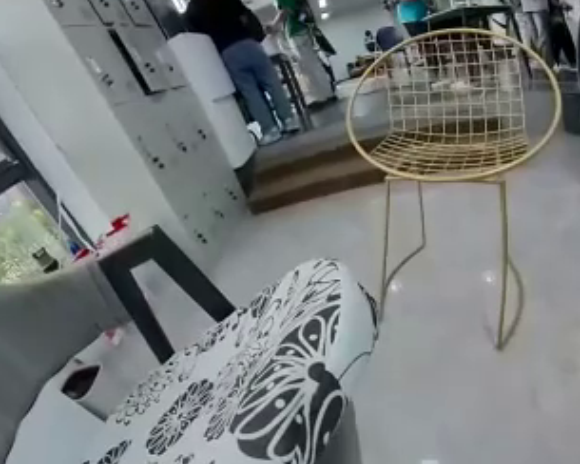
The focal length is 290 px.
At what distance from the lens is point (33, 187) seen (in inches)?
53.36

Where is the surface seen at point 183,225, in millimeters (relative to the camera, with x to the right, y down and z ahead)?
(-528, -53, 1429)

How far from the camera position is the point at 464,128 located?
190.3 centimetres

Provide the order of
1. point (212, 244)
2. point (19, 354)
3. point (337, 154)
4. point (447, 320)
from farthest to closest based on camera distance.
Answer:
point (337, 154)
point (212, 244)
point (447, 320)
point (19, 354)

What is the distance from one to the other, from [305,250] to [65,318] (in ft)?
3.810

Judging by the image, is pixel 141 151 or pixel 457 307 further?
pixel 141 151

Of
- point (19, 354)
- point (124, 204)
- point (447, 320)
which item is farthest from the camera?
point (124, 204)

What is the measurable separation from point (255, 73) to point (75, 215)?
174.1 cm

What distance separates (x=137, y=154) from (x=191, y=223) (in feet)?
1.408

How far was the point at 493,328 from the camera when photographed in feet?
2.409

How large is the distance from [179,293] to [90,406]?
29.34 inches

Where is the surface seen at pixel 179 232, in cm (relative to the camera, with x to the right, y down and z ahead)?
(-55.5, -1.6, 143.9)

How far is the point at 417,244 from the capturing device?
1189 mm

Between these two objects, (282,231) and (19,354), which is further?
(282,231)

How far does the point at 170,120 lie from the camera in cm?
156.7

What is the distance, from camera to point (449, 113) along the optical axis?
6.690 ft

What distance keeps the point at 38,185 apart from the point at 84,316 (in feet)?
5.100

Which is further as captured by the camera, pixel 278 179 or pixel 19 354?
pixel 278 179

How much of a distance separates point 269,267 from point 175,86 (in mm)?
1224

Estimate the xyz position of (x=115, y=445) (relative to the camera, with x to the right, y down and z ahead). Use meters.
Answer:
(-0.202, 0.234, 0.228)

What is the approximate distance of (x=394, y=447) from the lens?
518 mm

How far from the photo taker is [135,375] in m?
0.863

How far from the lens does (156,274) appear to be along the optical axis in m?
1.335
